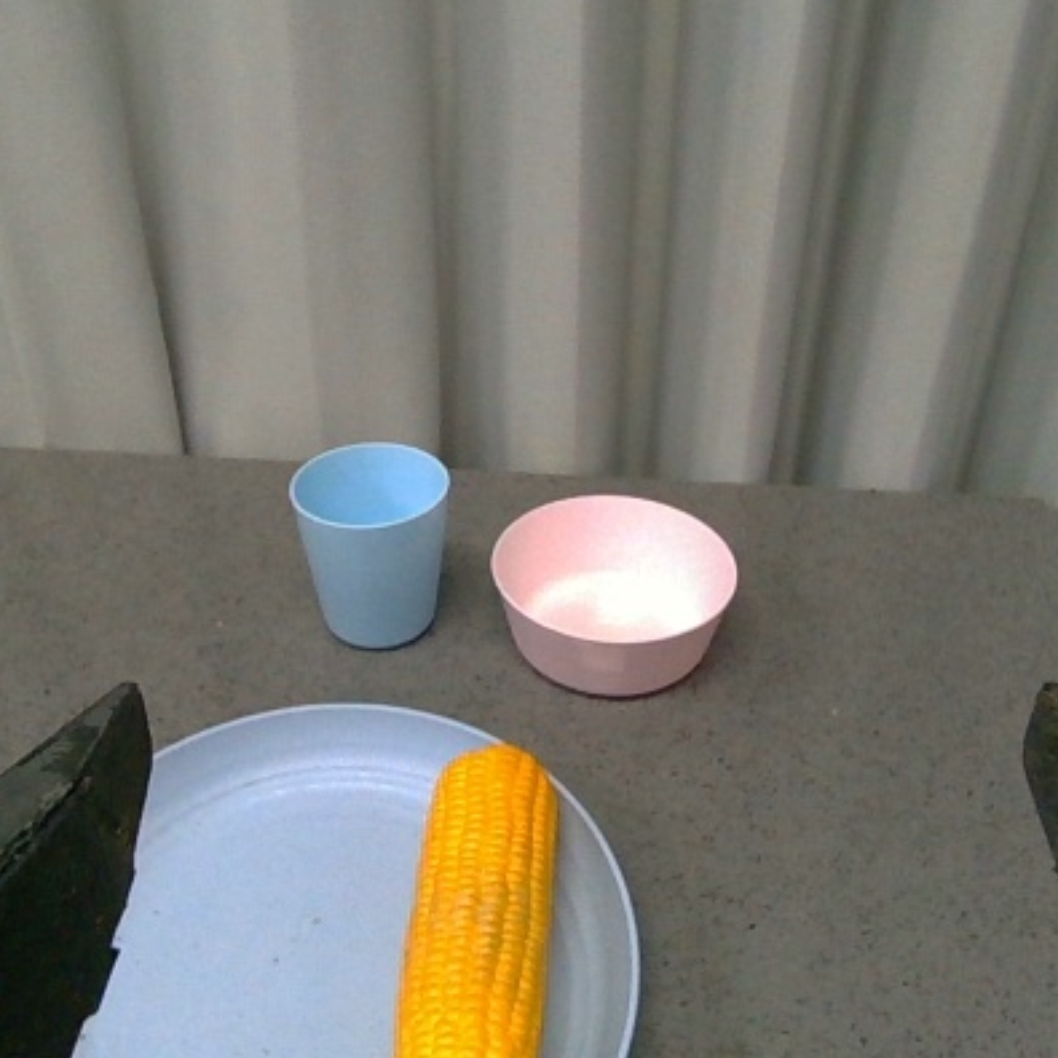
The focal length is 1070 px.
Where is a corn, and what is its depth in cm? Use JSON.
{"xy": [470, 1008], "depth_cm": 32.0}
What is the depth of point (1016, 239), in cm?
61.3
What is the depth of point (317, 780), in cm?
45.2
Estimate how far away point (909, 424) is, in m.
0.658
